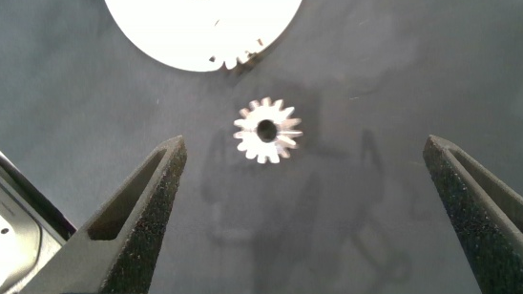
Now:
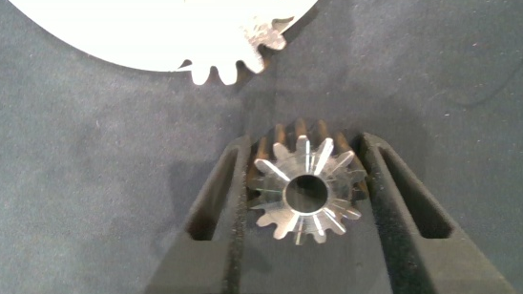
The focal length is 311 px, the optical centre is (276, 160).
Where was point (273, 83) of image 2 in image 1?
[256, 80]
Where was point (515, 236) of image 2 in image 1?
[408, 180]
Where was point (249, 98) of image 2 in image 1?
[243, 88]
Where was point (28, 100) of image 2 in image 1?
[121, 88]
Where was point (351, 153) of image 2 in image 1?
[293, 108]
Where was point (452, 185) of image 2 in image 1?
[363, 143]
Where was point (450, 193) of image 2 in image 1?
[362, 148]
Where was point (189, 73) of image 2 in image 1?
[211, 73]
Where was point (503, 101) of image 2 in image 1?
[384, 92]
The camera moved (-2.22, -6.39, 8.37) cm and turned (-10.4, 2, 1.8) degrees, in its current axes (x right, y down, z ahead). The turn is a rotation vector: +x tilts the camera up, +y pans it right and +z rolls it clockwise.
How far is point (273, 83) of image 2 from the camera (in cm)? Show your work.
Same point in image 1: (256, 80)
Lens distortion: small
Without the rotation = (256, 80) rotated by (10.4, -2, -1.8) degrees = (240, 17)
Parallax in y = 17 − 83 = -66 px
Pixels from centre = 17 − 160 = -143 px
Depth = (focal length × move down − pixels from centre × move ahead) ÷ parallax = (311 × (-6.39) − (-143) × 8.37) ÷ (-66) = (-1987.29 − (-1196.91)) ÷ (-66) = -790.38 ÷ (-66) = 12.0 cm
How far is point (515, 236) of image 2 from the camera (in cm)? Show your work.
Same point in image 1: (408, 180)
Lens distortion: small
Without the rotation = (408, 180) rotated by (10.4, -2, -1.8) degrees = (396, 120)
Parallax in x = 396 − 515 = -119 px
Pixels from centre = 396 − 276 = 120 px
Depth = (focal length × move right − pixels from centre × move ahead) ÷ parallax = (311 × (-2.22) − 120 × 8.37) ÷ (-119) = (-690.42 − 1004.4) ÷ (-119) = -1694.82 ÷ (-119) = 14.2 cm
